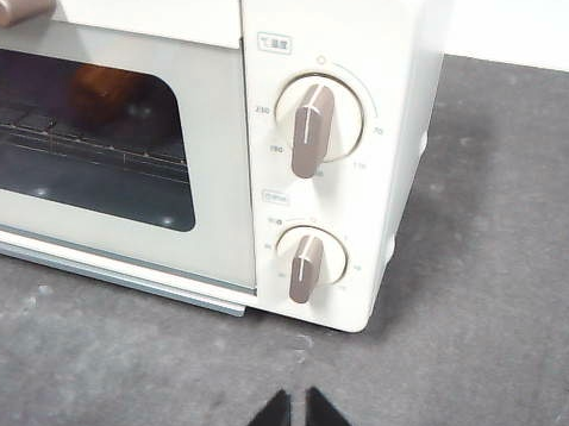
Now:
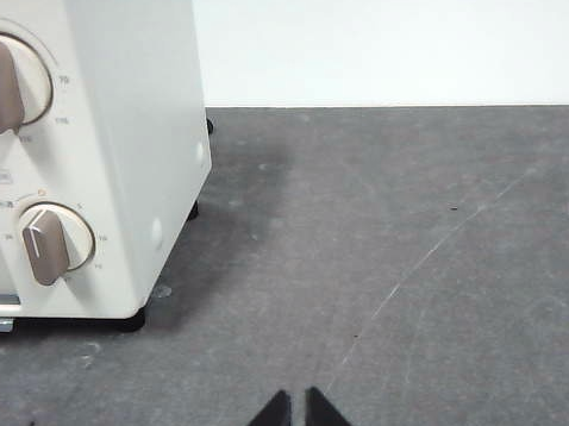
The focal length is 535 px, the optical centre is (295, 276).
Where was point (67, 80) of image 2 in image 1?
[381, 132]
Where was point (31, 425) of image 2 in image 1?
hidden
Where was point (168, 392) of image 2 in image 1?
[379, 411]
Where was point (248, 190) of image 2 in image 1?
[449, 173]
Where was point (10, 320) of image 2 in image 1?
[242, 307]
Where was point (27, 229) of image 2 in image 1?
[299, 258]
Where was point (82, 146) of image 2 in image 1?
[370, 190]
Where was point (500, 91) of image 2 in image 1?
out of view
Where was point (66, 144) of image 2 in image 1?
[355, 185]
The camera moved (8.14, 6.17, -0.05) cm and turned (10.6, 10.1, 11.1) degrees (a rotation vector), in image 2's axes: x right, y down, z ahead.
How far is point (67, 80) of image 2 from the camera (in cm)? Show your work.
Same point in image 1: (381, 132)
Lens distortion: small
Corrected for the turn = (381, 132) rotated by (-10.6, -10.1, -11.1) degrees = (266, 230)
Parallax in x = 266 - 67 = 199 px
Pixels from centre = 266 - 295 = -29 px
Depth = (focal length * move right - pixels from centre * move ahead) / parallax = (535 * 8.14 - (-29) * (-0.05)) / 199 = (4354.9 - 1.45) / 199 = 4353.45 / 199 = 21.9 cm
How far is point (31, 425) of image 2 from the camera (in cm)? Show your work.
Same point in image 1: hidden, so can't triangulate
Estimated depth ≈ 26.7 cm
